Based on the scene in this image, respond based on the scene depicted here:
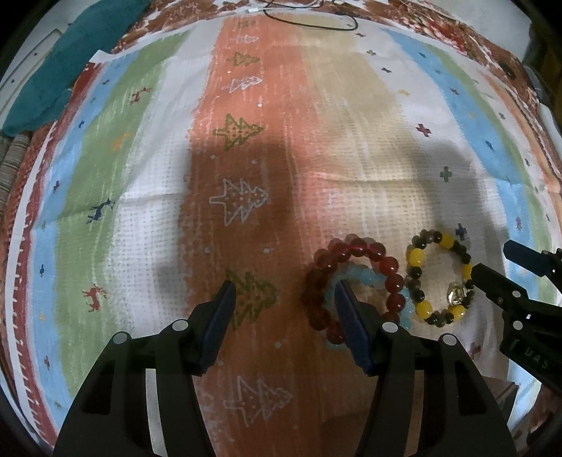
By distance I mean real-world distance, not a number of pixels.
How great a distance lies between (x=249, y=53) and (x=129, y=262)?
10.60 inches

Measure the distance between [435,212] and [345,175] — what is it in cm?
8.5

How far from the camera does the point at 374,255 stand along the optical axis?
13.6cm

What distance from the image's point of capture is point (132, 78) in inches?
7.98

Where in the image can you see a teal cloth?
[63, 66]

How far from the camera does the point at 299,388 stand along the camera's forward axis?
11.0 cm

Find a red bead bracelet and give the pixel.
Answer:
(355,277)

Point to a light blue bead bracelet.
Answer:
[372,279]

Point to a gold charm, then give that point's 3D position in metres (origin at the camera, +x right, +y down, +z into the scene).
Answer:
[455,295], at (0.141, 0.052, 0.131)

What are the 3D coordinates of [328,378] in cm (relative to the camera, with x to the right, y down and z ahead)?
(2.8, 9.4, 11.5)

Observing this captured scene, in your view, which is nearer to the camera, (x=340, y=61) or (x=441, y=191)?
(x=441, y=191)

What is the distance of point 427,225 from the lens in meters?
0.148

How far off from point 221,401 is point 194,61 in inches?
13.99

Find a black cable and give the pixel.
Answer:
(317,27)

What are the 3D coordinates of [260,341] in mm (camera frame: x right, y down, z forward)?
(-15, 66, 119)

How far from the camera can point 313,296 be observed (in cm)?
12.7

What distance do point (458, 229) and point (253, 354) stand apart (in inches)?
7.57

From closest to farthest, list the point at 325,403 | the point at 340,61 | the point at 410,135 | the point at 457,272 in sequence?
the point at 325,403, the point at 457,272, the point at 410,135, the point at 340,61

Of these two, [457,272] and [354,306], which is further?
[457,272]

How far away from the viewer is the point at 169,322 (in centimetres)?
12.0

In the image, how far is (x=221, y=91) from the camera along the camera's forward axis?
0.586ft

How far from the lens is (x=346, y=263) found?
139 millimetres
